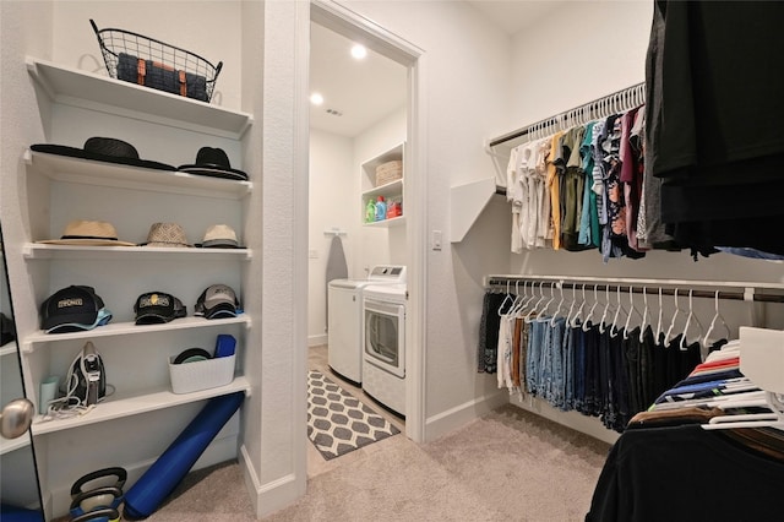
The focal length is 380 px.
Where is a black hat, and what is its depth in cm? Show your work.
Position in the image: (103, 152)
Endpoints: (32, 145), (174, 168)
Apparent size = √((174 − 32)² + (168 − 145)²) = 144 px
True size ≈ 50.6 cm
Distance = focal length × true size ÷ apparent size = 380 × 50.6 ÷ 144 = 133.5 cm
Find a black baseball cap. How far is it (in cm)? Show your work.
Position in the image: (74, 310)
Endpoints: (41, 315), (104, 306)
Apparent size = √((104 − 41)² + (315 − 306)²) = 64 px
True size ≈ 22.1 cm
Distance = focal length × true size ÷ apparent size = 380 × 22.1 ÷ 64 = 131.2 cm
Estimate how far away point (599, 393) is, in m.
1.652
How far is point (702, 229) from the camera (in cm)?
83.3
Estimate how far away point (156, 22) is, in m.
1.582
